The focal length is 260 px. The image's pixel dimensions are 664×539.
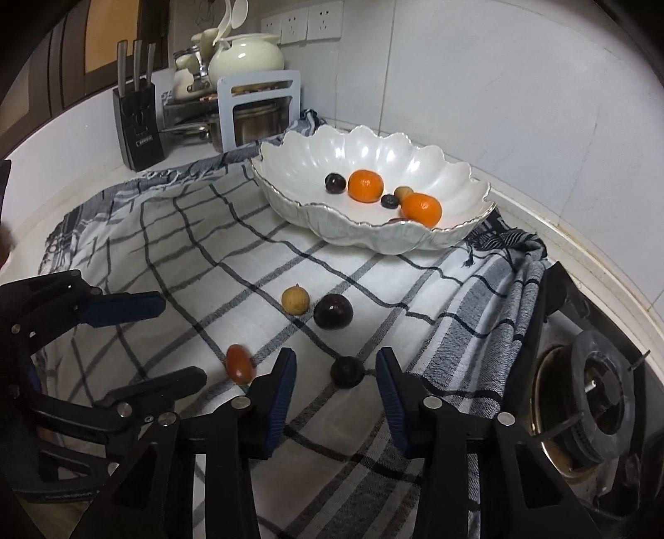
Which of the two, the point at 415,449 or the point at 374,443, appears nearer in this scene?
the point at 415,449

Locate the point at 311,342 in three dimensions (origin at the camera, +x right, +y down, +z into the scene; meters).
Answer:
(-0.018, 0.042, 0.184)

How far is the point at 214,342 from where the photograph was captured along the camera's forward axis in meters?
0.176

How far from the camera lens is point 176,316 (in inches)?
7.35

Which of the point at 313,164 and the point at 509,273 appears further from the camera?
the point at 313,164

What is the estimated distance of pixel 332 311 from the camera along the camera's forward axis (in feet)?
0.592

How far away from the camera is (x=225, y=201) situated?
0.311m

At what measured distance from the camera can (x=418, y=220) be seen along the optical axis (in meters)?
0.261

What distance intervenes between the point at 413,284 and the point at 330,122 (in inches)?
16.26

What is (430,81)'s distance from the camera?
11.04 inches

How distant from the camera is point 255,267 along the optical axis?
230 mm

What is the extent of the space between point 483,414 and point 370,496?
3.08 inches

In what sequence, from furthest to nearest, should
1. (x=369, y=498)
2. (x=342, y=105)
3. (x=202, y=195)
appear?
(x=342, y=105) > (x=202, y=195) > (x=369, y=498)

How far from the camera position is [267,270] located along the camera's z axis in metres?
0.229

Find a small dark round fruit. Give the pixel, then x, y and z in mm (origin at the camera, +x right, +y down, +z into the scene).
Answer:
[347,372], at (8, 56, 157)

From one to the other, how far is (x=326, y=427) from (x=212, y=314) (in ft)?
0.415

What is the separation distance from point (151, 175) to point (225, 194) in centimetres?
23.6

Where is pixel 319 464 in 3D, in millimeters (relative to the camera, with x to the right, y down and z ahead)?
(-10, 107, 125)

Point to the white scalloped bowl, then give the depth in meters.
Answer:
(374, 232), 0.187 meters

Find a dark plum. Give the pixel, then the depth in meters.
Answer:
[335, 183], 0.303 meters

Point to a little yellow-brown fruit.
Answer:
(403, 192)
